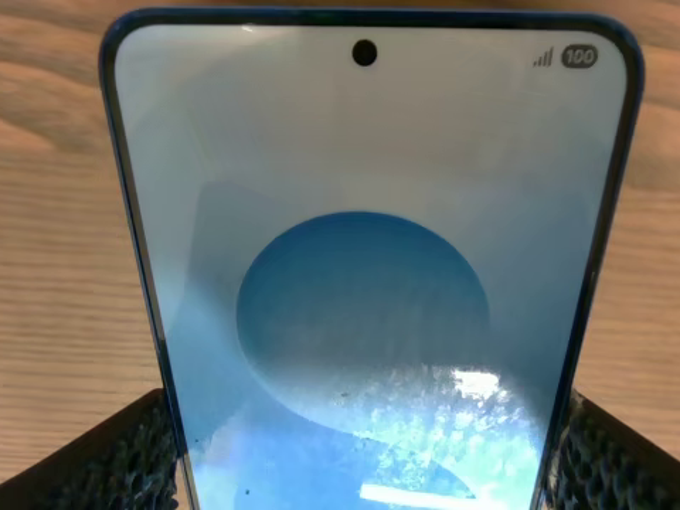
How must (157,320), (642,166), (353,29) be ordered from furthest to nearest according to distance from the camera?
(642,166) → (157,320) → (353,29)

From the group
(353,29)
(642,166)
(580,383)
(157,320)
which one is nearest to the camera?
(353,29)

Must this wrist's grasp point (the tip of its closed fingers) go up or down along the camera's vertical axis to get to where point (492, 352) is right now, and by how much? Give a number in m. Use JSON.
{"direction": "up", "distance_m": 0.017}

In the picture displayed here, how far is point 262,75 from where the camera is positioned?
6.6 centimetres

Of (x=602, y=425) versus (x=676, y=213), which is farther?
(x=676, y=213)

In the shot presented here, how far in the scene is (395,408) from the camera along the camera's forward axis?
0.282 feet

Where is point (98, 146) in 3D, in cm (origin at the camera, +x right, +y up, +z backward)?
(-6.7, 3.0, -13.1)

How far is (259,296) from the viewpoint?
0.261 ft

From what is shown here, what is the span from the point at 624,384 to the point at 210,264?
0.472 feet

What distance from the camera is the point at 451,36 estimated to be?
2.43 inches

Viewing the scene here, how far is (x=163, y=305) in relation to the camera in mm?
82

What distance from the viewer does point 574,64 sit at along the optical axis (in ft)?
0.20

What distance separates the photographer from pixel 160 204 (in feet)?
0.25

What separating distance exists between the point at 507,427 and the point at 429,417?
15 mm

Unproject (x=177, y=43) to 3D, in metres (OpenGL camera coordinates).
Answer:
(-0.023, 0.030, -0.066)

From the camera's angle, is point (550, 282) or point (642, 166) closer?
point (550, 282)

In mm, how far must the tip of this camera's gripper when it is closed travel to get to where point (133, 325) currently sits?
90

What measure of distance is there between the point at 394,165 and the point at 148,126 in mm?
37

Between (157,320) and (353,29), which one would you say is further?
(157,320)

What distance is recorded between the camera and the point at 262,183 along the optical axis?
7.2 cm

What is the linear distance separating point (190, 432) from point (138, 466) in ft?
0.04

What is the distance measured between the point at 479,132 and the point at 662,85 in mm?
89

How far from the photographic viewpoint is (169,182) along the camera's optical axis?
73 millimetres

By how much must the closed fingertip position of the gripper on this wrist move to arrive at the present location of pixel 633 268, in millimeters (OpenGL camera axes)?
(85, 30, -40)

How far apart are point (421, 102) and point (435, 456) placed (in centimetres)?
6.6

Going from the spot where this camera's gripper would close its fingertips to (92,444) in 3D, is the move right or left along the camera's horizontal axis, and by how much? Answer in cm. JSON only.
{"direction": "left", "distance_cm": 4.2}

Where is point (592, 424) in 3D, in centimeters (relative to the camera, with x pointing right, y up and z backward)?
(4.3, -2.9, -7.5)
